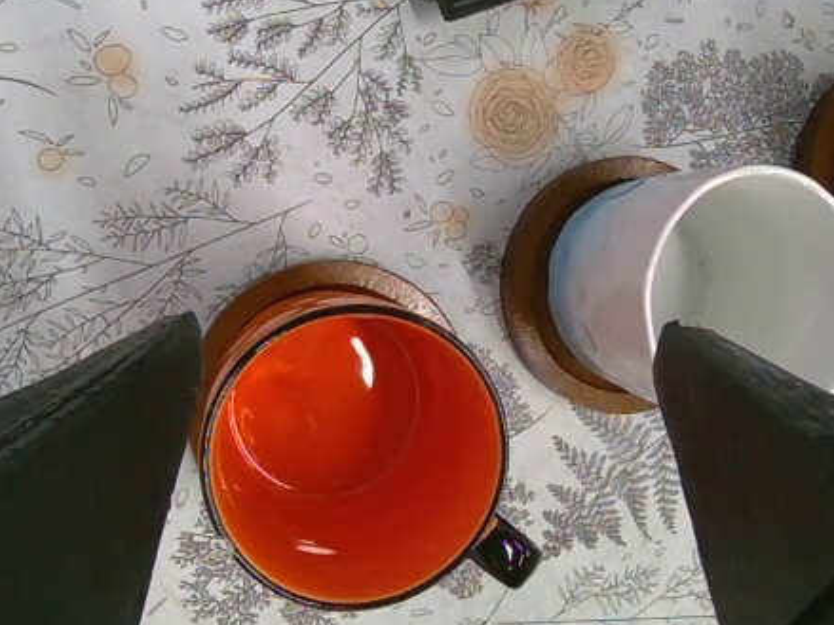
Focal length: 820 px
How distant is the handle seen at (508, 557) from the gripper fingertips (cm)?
13.8
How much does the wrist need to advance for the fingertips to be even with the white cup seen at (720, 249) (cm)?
13.5
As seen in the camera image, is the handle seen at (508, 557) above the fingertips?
no
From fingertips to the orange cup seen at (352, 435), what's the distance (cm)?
17.6
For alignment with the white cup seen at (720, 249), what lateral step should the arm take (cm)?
right: 11.8
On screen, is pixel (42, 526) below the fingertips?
yes
